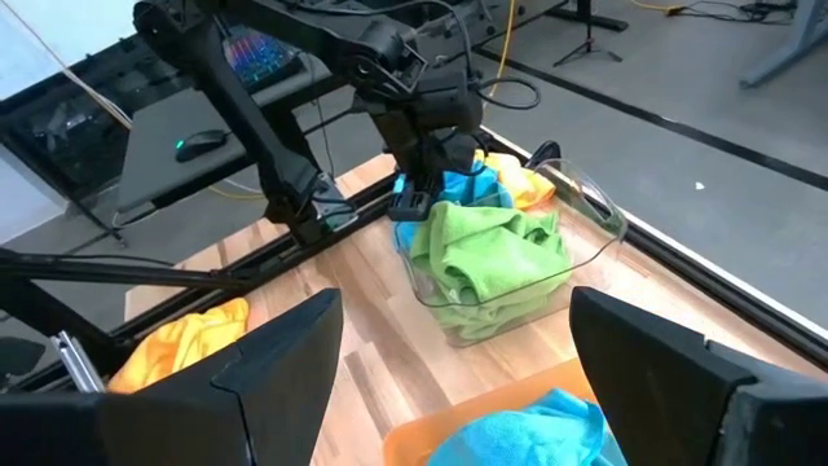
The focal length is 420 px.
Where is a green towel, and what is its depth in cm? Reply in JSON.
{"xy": [487, 250], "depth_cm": 47.7}
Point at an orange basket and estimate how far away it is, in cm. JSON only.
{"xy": [415, 439], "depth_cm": 44.8}
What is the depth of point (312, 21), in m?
0.455
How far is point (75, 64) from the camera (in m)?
2.362
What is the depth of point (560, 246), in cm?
59.0
